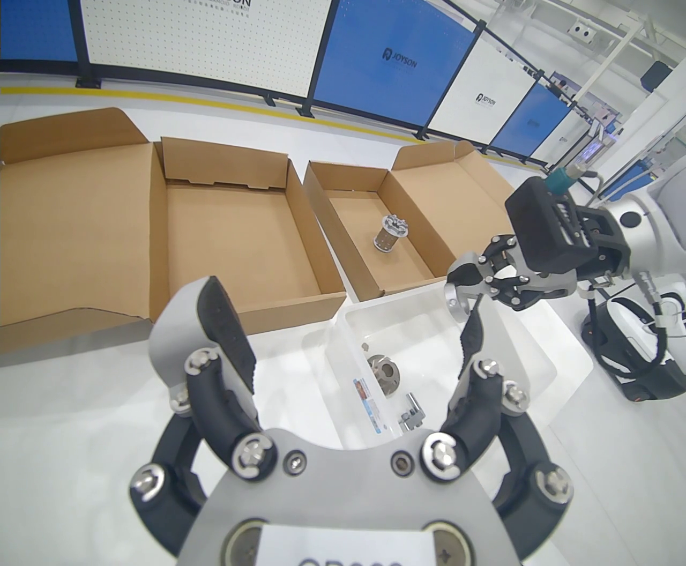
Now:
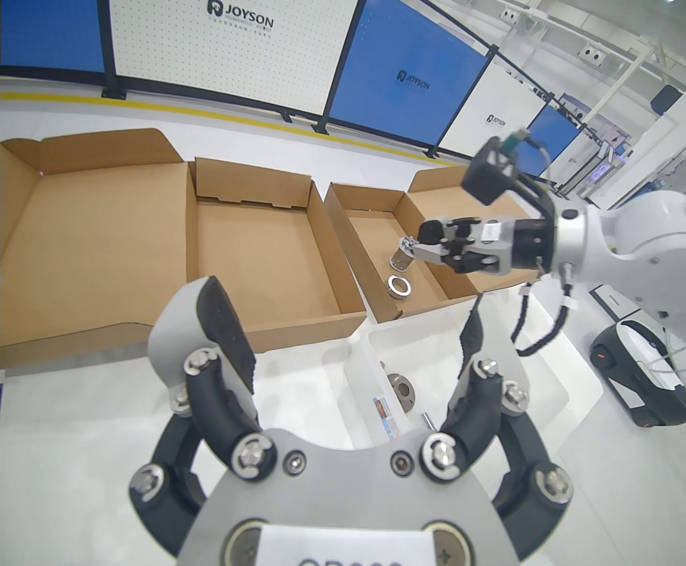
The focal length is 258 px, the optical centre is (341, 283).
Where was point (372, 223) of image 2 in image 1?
[355, 204]
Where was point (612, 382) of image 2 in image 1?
[603, 358]
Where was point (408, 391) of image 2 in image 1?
[392, 372]
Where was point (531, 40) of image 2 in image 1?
[520, 17]
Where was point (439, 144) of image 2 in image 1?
[429, 126]
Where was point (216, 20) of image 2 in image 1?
[191, 1]
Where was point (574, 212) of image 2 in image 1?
moved
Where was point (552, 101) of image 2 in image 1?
[542, 78]
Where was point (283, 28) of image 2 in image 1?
[262, 7]
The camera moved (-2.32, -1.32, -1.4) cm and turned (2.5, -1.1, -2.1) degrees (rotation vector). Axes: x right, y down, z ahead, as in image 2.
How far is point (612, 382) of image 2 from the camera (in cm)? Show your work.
In image 1: (603, 358)
Lens distortion: too large to triangulate
Depth ~ 135.1 cm
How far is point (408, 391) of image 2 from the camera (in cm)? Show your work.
In image 1: (392, 372)
Lens distortion: small
Corrected for the turn = (392, 372) rotated by (-2.5, 1.1, 2.1) degrees = (394, 387)
Disparity in x = 394 - 408 = -14 px
Pixels from centre = 394 - 341 = 53 px
Depth = (focal length * move right - pixels from centre * move ahead) / disparity = (258 * (-2.32) - 53 * (-1.4)) / (-14) = (-598.56 - (-74.2)) / (-14) = -524.36 / (-14) = 37.5 cm
